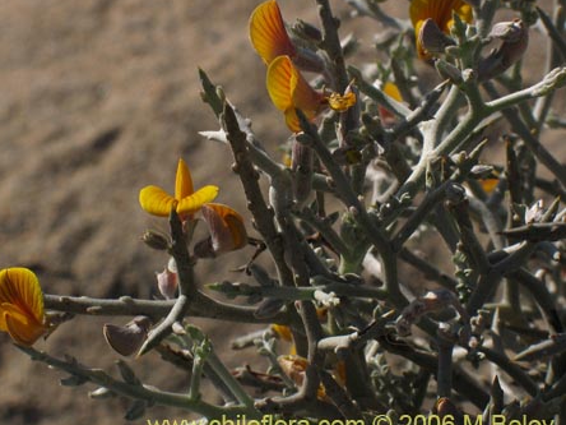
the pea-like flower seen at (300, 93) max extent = 13 millimetres.
